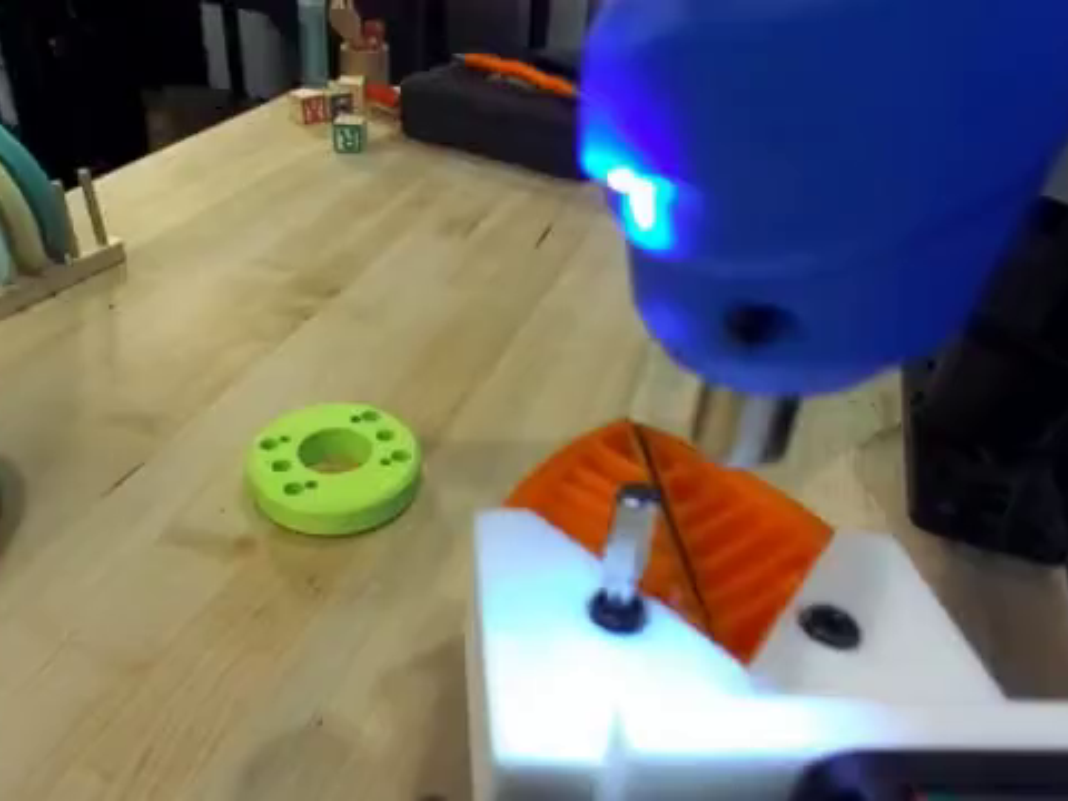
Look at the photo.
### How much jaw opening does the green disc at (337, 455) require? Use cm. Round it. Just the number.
9

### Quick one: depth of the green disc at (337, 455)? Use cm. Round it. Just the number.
43

